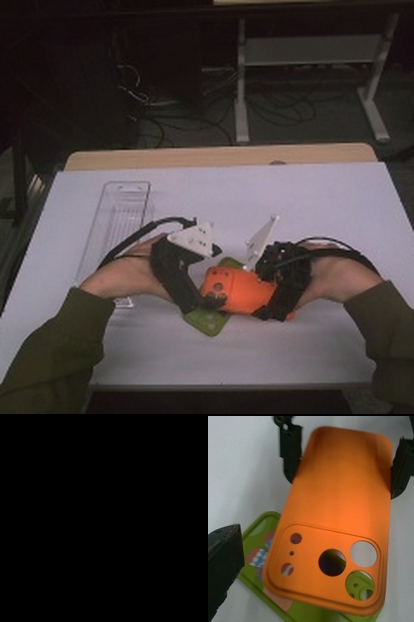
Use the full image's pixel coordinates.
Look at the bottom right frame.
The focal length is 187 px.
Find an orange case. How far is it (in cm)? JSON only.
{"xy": [336, 514], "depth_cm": 12.9}
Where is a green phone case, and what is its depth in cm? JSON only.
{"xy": [264, 545], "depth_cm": 19.1}
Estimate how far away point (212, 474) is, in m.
0.245
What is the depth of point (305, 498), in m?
0.135
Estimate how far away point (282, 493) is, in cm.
23.1
